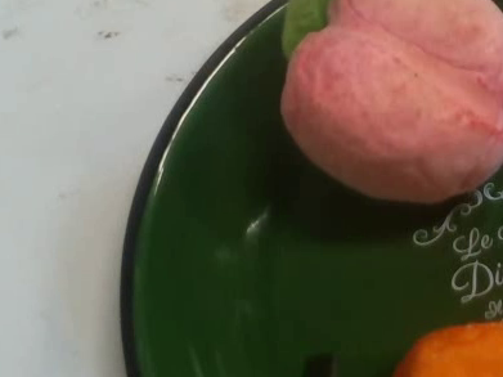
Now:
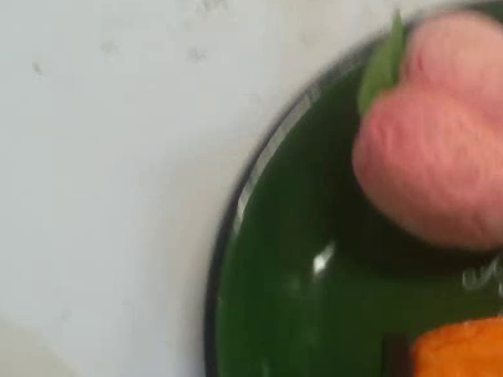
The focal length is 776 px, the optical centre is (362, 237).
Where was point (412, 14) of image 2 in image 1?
out of view
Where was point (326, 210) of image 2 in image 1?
[259, 171]
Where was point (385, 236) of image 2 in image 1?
[326, 197]
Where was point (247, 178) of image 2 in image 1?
[166, 138]
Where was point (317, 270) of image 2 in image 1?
[251, 239]
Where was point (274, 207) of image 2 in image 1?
[200, 170]
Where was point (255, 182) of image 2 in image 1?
[175, 142]
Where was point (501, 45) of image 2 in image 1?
out of view
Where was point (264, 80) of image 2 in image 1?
[185, 33]
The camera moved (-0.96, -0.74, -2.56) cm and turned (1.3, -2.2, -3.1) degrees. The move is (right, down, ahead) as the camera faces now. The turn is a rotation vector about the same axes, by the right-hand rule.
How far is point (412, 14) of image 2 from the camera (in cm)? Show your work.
In image 1: out of view, so can't triangulate
Depth by eye ≈ 31.8 cm
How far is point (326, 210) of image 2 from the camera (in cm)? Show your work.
In image 1: (259, 171)
Lens distortion: small
Without the rotation = (259, 171) rotated by (-1.3, 2.2, 3.1) degrees = (293, 184)
Disparity in x = 293 − 326 = -33 px
Pixels from centre = 293 − 362 = -69 px
Depth = (focal length × move right − pixels from centre × move ahead) ÷ disparity = (776 × (-0.96) − (-69) × (-2.56)) ÷ (-33) = (-744.96 − 176.64) ÷ (-33) = -921.6 ÷ (-33) = 27.9 cm
